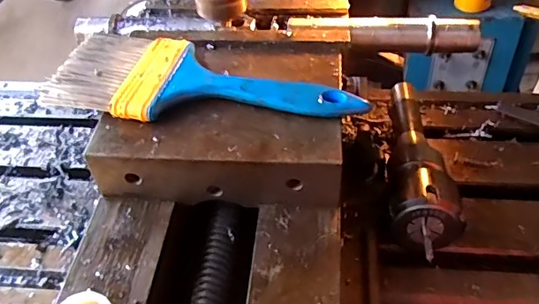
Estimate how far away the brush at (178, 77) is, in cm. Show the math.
Edge pixels: (44, 83), (370, 105)
Physical size across the view ≈ 21.0 cm
Size in pixels = √((370 - 44)² + (105 - 83)²) = 327 px
Focal length ≈ 490 px
Distance from the camera = focal length · physical size / size in pixels = 490 · 21.0 / 327 = 31.5 cm
